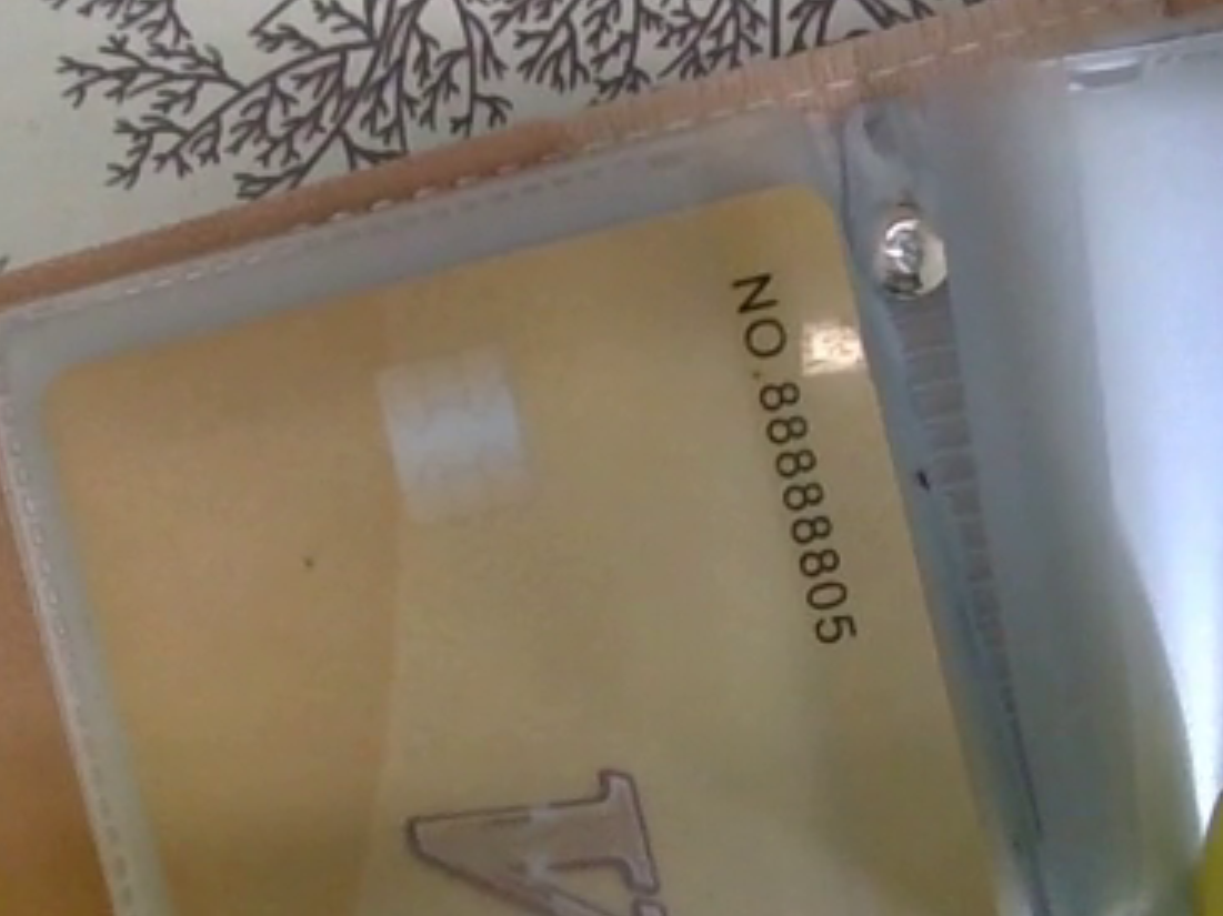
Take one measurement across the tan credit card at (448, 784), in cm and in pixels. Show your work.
Real size ≈ 5.3 cm
Edge pixels: (161, 845), (937, 682)
Size in pixels = sqrt((937 - 161)^2 + (845 - 682)^2) = 793 px
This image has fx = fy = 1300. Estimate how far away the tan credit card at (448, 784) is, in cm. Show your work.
Distance from the camera = focal length * real size / size in pixels = 1300 * 5.3 / 793 = 8.7 cm
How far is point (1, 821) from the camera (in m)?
0.09
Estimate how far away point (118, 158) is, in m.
0.10
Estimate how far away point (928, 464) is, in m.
0.09
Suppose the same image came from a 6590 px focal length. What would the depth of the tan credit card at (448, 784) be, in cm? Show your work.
Distance from the camera = focal length * real size / size in pixels = 6590 * 5.3 / 793 = 44.0 cm
